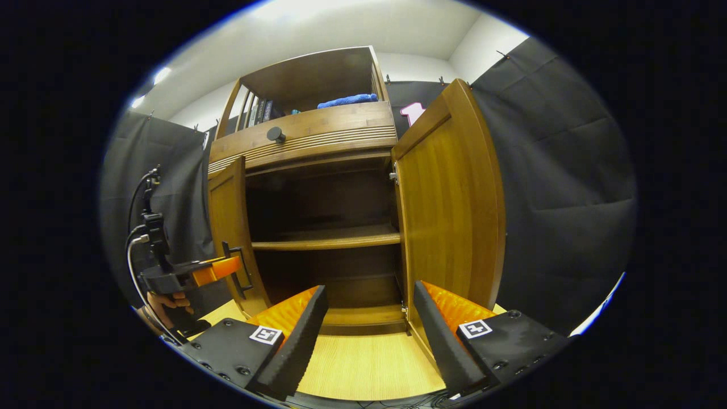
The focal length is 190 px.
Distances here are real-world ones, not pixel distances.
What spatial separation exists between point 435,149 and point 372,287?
690 mm

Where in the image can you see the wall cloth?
(562, 187)

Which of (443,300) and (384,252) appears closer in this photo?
(443,300)

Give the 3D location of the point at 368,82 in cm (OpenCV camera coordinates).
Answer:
(1.8, -67.0, 65.5)

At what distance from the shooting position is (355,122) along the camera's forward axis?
1.320 ft

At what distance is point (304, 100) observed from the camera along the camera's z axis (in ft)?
2.40

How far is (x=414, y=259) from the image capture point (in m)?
0.35

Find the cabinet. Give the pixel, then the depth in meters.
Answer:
(318, 142), 0.404 meters

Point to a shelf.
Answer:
[329, 237]

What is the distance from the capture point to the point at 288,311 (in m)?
0.10

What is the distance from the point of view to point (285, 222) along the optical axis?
0.81 meters

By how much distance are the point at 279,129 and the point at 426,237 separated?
422 mm

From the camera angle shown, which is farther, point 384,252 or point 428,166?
point 384,252

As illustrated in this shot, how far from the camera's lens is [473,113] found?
11.7 cm

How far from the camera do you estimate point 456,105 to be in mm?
135

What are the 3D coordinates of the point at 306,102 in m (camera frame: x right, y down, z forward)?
(-0.294, -0.612, 0.738)

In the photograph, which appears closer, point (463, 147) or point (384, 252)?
point (463, 147)

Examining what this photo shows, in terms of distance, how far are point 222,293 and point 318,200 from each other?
2.751 ft

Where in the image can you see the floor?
(363,363)

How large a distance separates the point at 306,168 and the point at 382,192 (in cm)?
42.9

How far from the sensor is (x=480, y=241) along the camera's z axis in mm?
142
